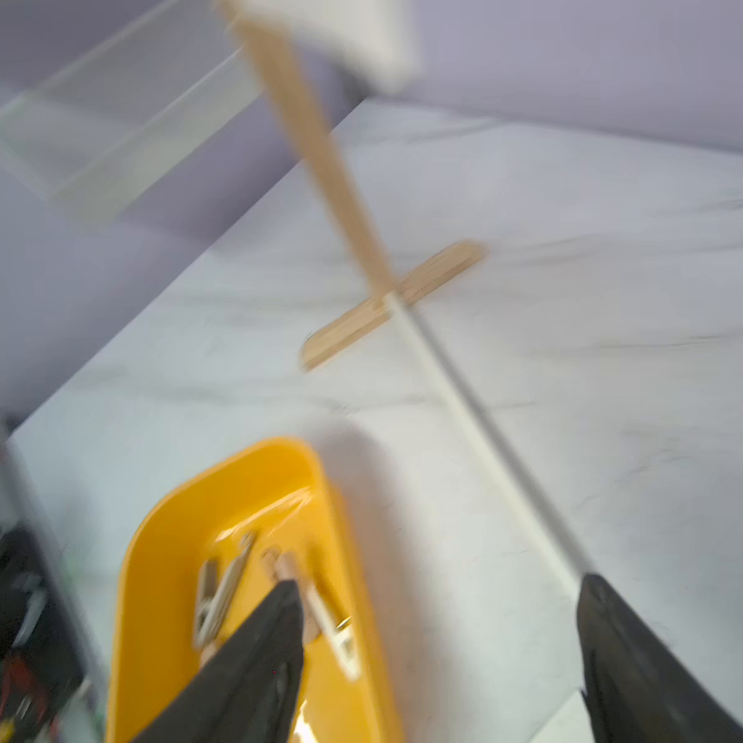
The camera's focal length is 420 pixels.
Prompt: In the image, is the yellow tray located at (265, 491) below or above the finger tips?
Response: above

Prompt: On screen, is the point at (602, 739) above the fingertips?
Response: no

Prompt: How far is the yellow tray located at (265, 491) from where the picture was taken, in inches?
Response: 14.2 in

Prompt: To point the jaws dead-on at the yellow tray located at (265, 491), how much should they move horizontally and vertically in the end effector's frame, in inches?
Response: left: 5.8 in, down: 6.5 in

